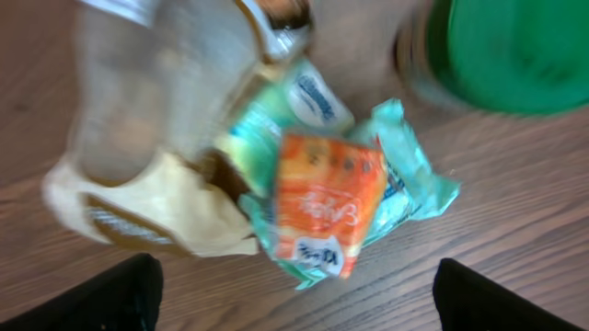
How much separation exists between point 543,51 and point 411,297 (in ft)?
0.60

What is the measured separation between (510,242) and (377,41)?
6.39 inches

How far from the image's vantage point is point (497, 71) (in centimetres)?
10.3

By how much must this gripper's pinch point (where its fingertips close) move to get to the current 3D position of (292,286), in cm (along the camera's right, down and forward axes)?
(-0.2, 6.0, 13.7)

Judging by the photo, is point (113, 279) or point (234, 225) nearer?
point (113, 279)

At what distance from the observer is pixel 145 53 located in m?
0.14

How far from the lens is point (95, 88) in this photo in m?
0.16

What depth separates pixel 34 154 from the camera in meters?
0.23

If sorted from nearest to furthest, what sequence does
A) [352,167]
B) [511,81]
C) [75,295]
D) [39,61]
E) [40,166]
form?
1. [75,295]
2. [511,81]
3. [352,167]
4. [39,61]
5. [40,166]

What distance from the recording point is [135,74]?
0.479 feet

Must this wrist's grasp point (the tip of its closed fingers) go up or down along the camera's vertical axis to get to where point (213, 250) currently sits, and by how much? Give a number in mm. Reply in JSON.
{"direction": "down", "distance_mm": 22}

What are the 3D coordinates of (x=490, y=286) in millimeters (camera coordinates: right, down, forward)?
(48, 30, 73)

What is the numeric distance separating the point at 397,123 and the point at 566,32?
0.280 feet

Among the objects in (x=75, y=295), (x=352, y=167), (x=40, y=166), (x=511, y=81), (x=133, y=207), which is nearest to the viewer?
(x=75, y=295)

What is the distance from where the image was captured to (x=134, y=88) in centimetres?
14.8

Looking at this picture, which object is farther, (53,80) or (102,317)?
(53,80)

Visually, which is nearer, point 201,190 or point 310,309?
point 201,190

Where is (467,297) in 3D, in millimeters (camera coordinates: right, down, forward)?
(45, 34, 77)

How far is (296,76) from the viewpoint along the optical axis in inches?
6.49

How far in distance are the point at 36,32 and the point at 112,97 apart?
112 millimetres

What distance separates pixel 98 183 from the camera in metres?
0.17

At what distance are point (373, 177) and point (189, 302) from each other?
19.7 cm

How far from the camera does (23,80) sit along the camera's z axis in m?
0.21

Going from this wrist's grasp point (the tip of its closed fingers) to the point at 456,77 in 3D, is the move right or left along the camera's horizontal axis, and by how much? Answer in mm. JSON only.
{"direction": "right", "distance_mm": 59}

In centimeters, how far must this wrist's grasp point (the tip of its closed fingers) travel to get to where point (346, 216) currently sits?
5.8

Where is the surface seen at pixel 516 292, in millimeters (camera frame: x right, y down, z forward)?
(158, 91, 212)

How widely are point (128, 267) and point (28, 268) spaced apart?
0.868ft
